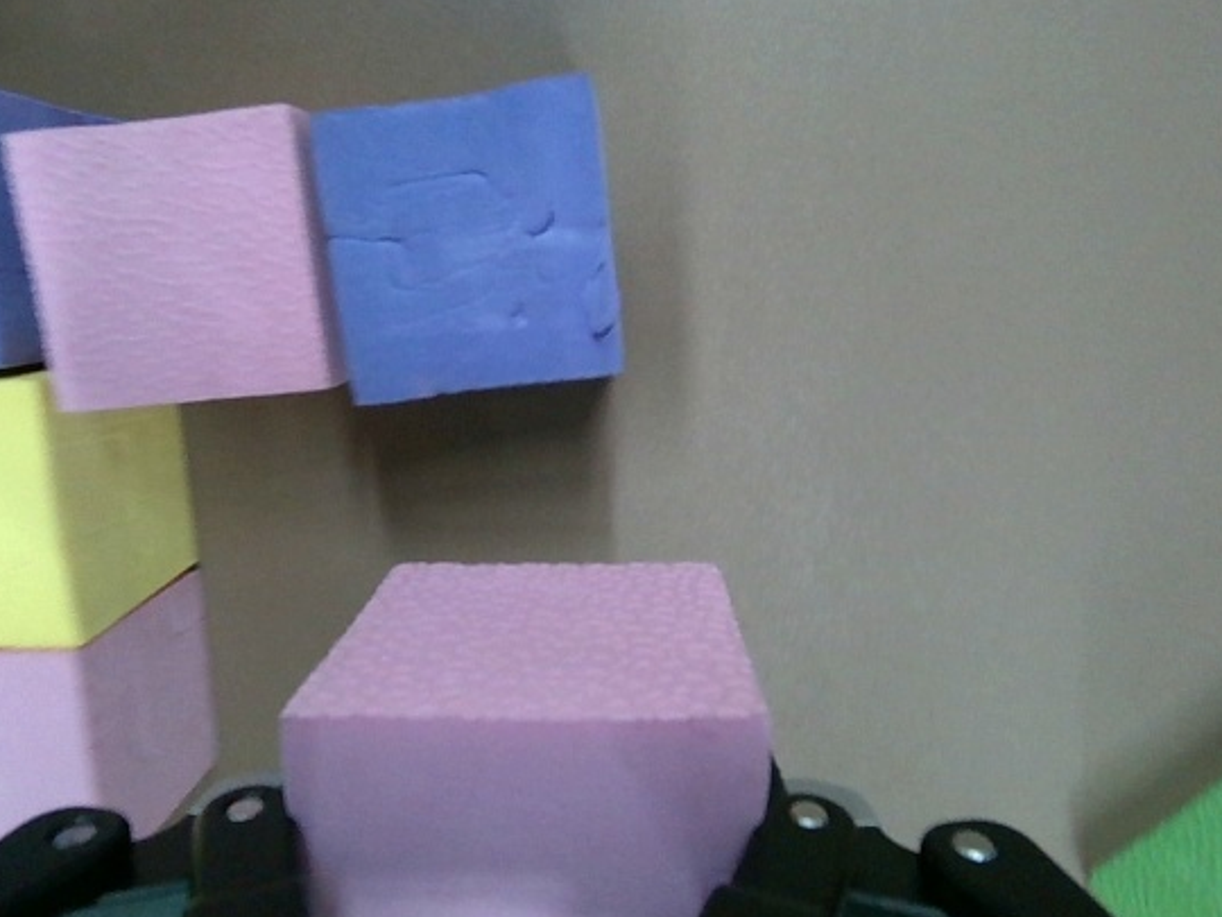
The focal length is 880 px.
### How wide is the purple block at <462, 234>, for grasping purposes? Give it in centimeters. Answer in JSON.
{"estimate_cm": 6.0}

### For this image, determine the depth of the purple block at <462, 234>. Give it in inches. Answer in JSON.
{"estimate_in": 7.2}

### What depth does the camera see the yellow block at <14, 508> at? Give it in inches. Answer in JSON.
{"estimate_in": 7.7}

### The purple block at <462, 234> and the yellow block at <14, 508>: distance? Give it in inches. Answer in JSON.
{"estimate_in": 4.7}

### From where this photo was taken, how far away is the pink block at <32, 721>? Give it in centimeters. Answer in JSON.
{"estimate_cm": 20.6}

